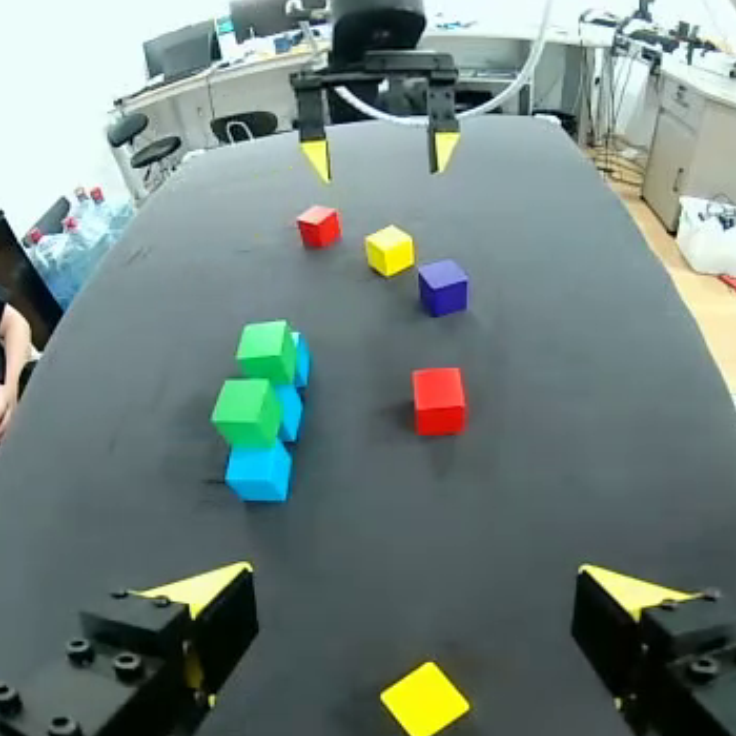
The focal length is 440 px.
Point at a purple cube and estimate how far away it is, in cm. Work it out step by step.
Location: (442, 280)
Opposite edges: (443, 261), (443, 314)
Size in pixels = 314 − 261 = 53 px
Actual size ≈ 4.3 cm
Depth = focal length × actual size / size in pixels = 440 × 4.3 / 53 = 35.7 cm
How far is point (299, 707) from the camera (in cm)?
19.5
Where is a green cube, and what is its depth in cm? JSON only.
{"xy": [247, 417], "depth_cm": 23.4}
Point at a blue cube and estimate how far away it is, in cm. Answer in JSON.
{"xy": [259, 474], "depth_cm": 24.6}
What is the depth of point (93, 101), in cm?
170.4
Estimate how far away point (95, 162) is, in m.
1.889
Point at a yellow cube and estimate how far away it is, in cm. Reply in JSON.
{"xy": [423, 701], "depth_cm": 17.3}
